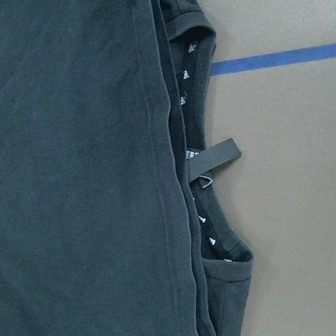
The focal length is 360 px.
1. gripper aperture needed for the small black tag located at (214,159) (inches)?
roughly 0.7in
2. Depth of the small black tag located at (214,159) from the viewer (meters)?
0.279m, roughly.
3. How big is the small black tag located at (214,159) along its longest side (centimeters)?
That's around 4.3cm.
